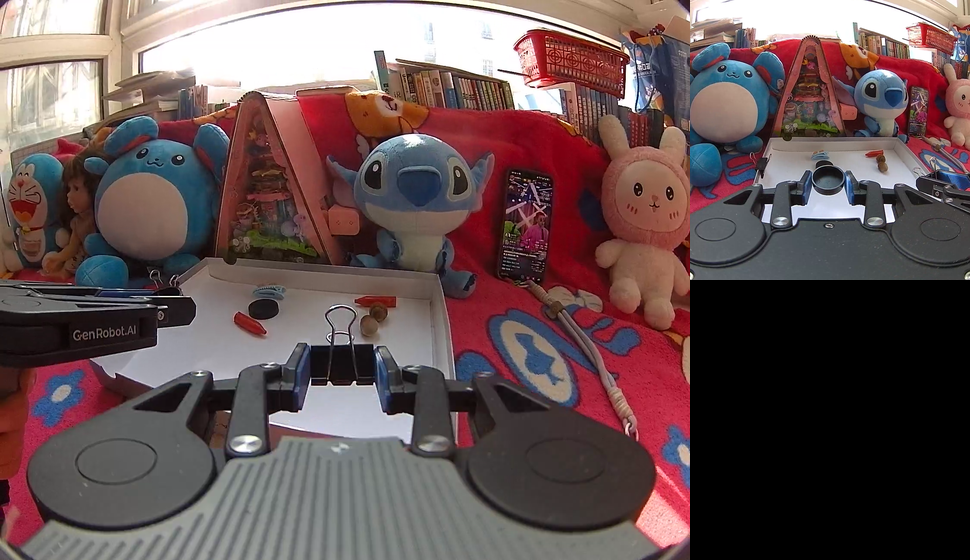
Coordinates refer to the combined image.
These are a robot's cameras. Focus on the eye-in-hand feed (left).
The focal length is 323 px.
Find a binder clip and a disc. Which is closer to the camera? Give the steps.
Binder clip: at (341, 359), depth ≈ 13.9 cm
Disc: at (263, 309), depth ≈ 34.0 cm
Comparison: 13.9 < 34.0
Closer: binder clip
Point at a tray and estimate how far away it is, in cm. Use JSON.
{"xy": [442, 318], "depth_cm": 28.1}
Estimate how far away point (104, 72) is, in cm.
58.3
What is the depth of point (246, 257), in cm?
42.2
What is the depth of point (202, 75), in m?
0.492
